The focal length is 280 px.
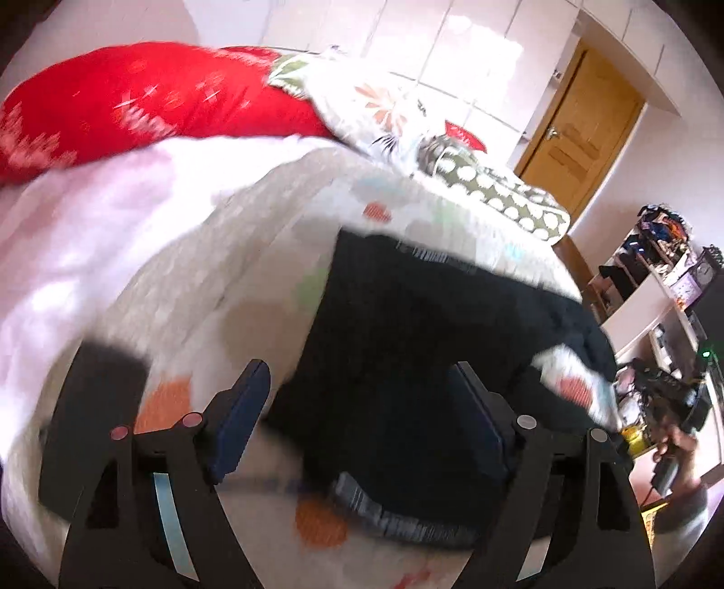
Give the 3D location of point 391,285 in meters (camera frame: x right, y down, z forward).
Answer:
(0.036, -0.013, 0.305)

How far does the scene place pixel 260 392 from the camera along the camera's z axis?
9.8cm

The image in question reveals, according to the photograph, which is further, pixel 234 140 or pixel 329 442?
pixel 234 140

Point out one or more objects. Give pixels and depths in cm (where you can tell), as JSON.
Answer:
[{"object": "red pillow", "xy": [150, 100]}, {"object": "wooden door", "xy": [584, 136]}, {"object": "flowered pillow", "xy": [376, 113], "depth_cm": 52.1}, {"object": "black pants", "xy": [421, 345], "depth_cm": 25.9}]

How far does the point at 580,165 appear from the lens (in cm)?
192.2

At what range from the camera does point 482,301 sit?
319 millimetres

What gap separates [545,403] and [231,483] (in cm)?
31.5

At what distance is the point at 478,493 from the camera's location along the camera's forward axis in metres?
0.17

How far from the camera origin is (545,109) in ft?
5.59

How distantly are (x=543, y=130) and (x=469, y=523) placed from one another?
2969mm

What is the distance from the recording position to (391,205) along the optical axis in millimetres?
446

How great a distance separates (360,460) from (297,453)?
0.05 metres

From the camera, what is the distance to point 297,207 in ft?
1.22

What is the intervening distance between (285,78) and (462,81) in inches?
64.91

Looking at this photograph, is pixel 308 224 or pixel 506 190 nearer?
pixel 308 224

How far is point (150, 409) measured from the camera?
15.5 centimetres

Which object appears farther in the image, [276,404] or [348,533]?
[276,404]

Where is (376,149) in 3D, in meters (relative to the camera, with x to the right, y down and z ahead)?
(0.040, -0.322, 0.549)
